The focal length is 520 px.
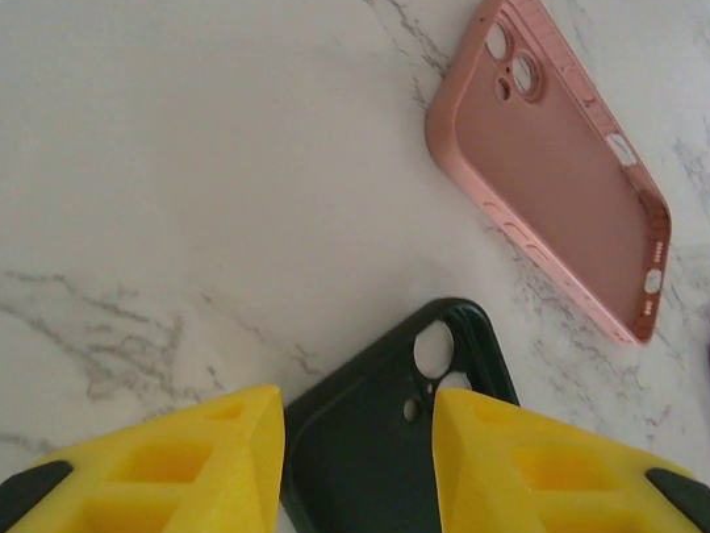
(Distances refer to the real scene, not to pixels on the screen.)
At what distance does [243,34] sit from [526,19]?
0.114 m

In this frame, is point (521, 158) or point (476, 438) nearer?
point (476, 438)

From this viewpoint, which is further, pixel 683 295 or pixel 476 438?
pixel 683 295

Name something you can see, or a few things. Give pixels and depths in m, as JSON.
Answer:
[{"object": "pink case", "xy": [554, 165], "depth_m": 0.195}]

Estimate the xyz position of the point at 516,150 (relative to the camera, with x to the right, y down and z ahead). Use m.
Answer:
(0.057, -0.041, 0.180)

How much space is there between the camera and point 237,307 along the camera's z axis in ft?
0.377

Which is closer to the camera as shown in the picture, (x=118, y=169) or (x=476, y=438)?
(x=476, y=438)

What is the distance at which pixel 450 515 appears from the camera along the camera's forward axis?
8.3 cm

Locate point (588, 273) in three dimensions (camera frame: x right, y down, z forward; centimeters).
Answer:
(9.5, 0.3, 20.8)

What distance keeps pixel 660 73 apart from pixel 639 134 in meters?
0.049

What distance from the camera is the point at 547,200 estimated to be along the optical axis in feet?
0.626

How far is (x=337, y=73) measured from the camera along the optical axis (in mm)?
135

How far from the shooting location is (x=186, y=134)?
109 millimetres

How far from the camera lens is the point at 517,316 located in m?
0.179

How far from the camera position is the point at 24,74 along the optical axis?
91 millimetres

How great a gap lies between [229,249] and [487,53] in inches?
4.52

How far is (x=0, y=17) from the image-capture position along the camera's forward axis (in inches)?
3.52

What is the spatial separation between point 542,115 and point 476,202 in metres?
0.054
